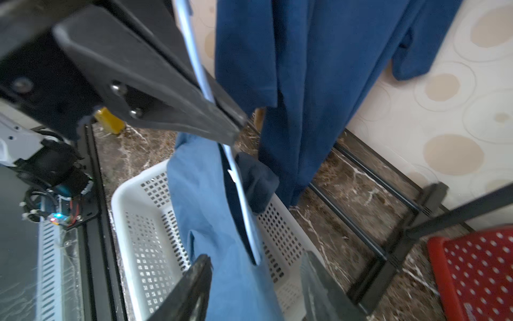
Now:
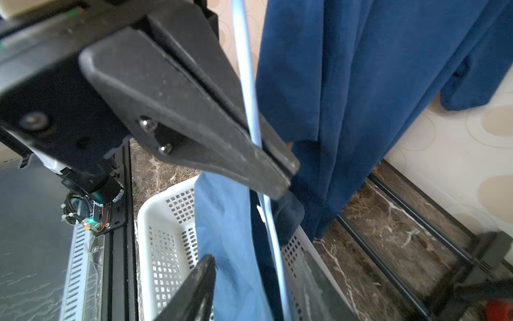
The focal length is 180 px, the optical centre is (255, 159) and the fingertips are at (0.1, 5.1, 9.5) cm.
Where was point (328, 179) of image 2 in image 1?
[298, 149]
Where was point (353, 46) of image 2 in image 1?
[306, 11]
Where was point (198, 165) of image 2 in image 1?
[165, 125]
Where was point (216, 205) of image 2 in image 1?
[190, 180]
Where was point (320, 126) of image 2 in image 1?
[280, 93]
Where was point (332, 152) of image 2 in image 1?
[298, 121]
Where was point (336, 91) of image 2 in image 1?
[294, 58]
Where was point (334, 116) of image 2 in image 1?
[295, 83]
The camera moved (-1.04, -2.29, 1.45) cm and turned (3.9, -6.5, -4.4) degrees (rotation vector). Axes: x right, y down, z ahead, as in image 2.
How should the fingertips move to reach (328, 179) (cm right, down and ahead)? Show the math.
Same point in image 1: (298, 149)
Lens distortion: small, but non-square pixels can throw off triangulation
Estimated depth ≈ 31.3 cm
Right of the camera ≈ 12.7 cm
Down from the camera ≈ 3.3 cm
From the fingertips = (right, down, depth) - fingertips = (12.7, 3.3, 31.3) - (0.1, 5.1, 9.5) = (12.6, -1.8, 21.8) cm
Is that point where the fingertips would close? no
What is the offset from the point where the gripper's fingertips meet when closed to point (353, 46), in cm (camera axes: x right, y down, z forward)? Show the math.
Same point in image 1: (306, 11)
Lens distortion: small
Corrected for the turn = (306, 11) rotated by (-3.9, 6.5, 4.4) degrees = (336, 30)
Parallax in x = 336 - 353 = -17 px
Pixels from centre = 336 - 255 = 81 px
Depth = (focal length · move right - pixels from centre · move ahead) / parallax = (180 · (-1.04) - 81 · 1.45) / (-17) = (-187.2 - 117.45) / (-17) = -304.65 / (-17) = 17.9 cm
Right of the camera ≈ 9.7 cm
Down from the camera ≈ -10.5 cm
From the fingertips = (right, down, depth) - fingertips = (9.7, -10.5, 17.9) - (0.1, 5.1, 9.5) = (9.6, -15.6, 8.4) cm
Is that point where the fingertips would close? no
